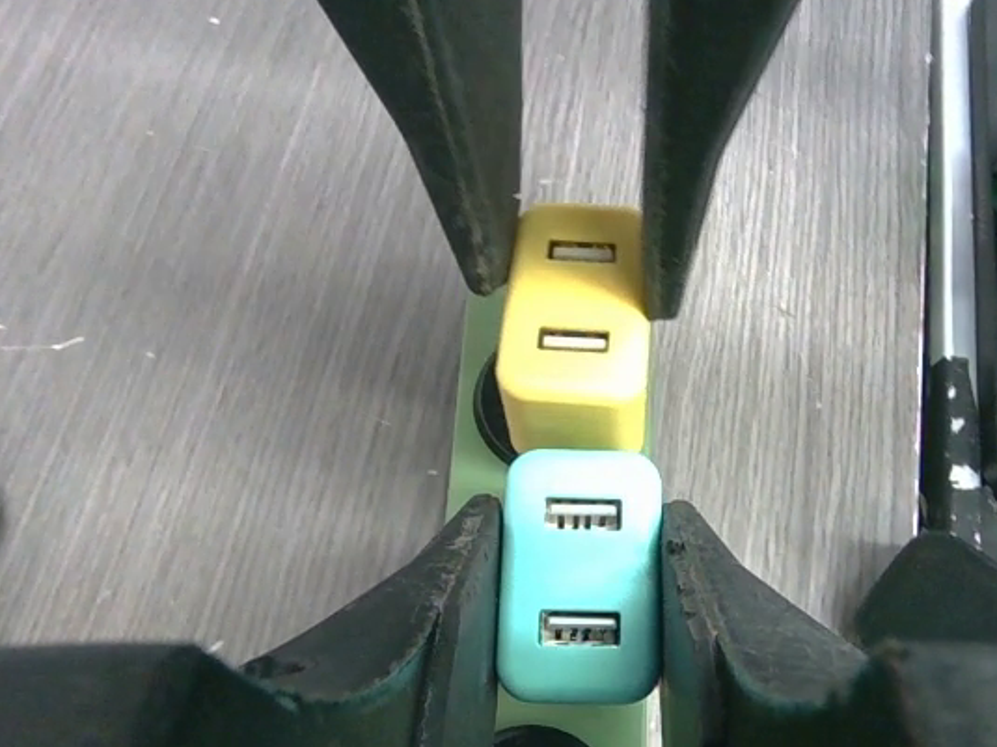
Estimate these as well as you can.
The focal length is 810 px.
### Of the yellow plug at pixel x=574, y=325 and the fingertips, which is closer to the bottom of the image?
the fingertips

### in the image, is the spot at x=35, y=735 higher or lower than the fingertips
lower

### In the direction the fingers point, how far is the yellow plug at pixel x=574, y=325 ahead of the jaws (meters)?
roughly 0.019 m

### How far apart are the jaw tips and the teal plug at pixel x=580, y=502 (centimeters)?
roughly 2.0 cm

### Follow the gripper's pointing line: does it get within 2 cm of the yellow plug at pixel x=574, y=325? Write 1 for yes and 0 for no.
0

